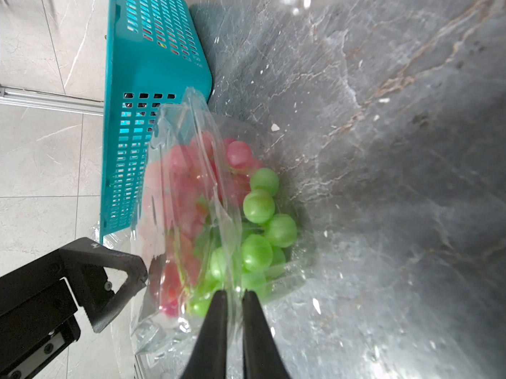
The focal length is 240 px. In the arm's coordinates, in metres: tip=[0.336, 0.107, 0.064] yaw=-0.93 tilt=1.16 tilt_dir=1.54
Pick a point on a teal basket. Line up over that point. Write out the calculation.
Teal basket: pixel (156, 60)
Going straight down, the gripper lands at: (339, 279)
Offset right in the picture: about -0.125 m
Offset up in the picture: about 0.152 m
Picture right, in the arm's axes = (cos(yaw), sin(yaw)) = (cos(-0.93), sin(-0.93)) = (0.598, -0.802)
Picture up, in the arm's axes = (-sin(yaw), cos(yaw)) = (0.802, 0.598)
Move = offset right * picture right + offset up * picture up = -0.125 * (0.598, -0.802) + 0.152 * (0.802, 0.598) = (0.047, 0.191) m
New position = tip + move = (0.336, 0.107) + (0.047, 0.191) = (0.383, 0.298) m
Length of the move = sqrt(0.047^2 + 0.191^2) = 0.197 m
Lined up to begin with (within 0.02 m)? 0.197 >= 0.02, so no
